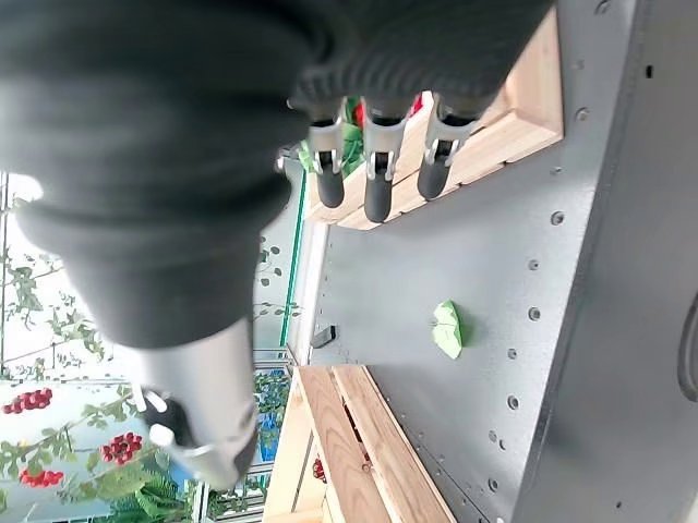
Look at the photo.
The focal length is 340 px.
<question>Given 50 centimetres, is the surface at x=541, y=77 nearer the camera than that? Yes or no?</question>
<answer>yes</answer>
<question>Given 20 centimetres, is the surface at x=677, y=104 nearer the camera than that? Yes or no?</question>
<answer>no</answer>
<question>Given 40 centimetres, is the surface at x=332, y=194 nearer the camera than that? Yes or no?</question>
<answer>yes</answer>
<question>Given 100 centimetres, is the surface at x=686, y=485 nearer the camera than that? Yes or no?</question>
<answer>yes</answer>
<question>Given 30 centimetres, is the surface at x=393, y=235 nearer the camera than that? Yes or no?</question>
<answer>no</answer>
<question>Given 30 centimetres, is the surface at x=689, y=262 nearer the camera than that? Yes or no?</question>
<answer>no</answer>
